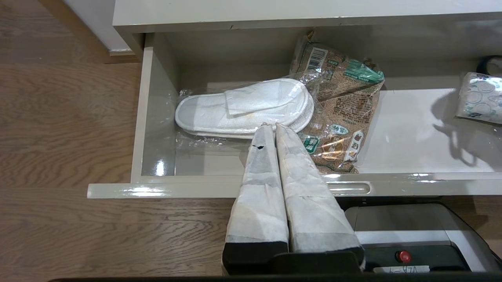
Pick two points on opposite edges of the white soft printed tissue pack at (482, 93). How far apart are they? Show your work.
Actual size ≈ 9.5 cm
Edge pixels: (478, 120), (485, 74)
Apparent size = √((485 - 478)² + (120 - 74)²) = 47 px
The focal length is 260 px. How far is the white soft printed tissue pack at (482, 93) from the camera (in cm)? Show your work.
Depth = focal length · actual size / apparent size = 260 · 9.5 / 47 = 52.6 cm
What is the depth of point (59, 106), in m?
1.00
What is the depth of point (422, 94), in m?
0.56
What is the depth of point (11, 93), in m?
1.03
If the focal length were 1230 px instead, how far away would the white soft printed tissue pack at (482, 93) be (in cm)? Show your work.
Depth = focal length · actual size / apparent size = 1230 · 9.5 / 47 = 248.6 cm
